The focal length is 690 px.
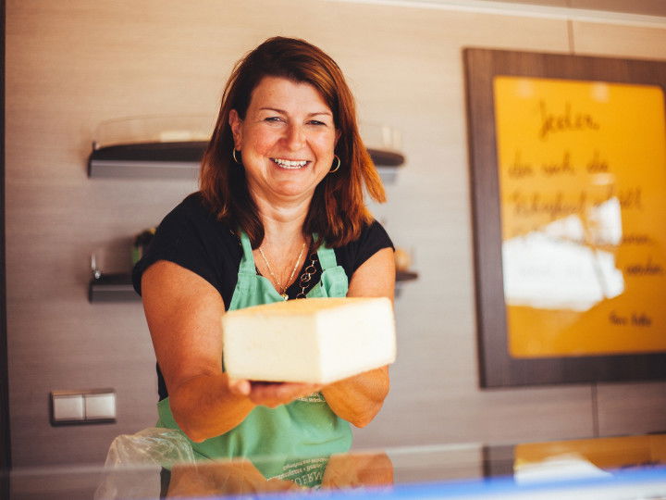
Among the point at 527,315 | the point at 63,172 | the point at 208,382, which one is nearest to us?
the point at 208,382

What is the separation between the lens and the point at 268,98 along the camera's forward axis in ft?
3.29

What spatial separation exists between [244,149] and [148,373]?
85 centimetres

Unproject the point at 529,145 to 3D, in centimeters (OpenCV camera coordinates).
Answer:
(57, -30, 199)

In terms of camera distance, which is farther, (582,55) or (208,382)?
(582,55)

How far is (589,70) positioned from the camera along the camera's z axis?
2.06m

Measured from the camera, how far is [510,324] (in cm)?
195

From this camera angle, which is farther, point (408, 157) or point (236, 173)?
point (408, 157)

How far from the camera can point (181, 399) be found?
2.71ft

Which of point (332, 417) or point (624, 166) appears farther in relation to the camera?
point (624, 166)

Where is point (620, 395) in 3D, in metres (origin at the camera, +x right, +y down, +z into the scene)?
(0.86, 0.43, 2.05)

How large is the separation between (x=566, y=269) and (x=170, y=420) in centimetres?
139

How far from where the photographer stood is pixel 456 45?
76.7 inches

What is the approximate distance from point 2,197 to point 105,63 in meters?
0.44

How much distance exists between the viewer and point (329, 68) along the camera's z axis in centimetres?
101

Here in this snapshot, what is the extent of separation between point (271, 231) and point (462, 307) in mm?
971

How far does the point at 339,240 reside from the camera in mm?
1092

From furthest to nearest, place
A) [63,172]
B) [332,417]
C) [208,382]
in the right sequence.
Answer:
[63,172], [332,417], [208,382]

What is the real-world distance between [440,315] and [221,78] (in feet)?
2.83

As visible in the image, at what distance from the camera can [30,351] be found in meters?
1.61

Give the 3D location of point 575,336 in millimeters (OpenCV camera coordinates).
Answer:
(711, 253, 2012)

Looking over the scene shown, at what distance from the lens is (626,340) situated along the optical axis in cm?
205

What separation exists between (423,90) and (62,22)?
94cm
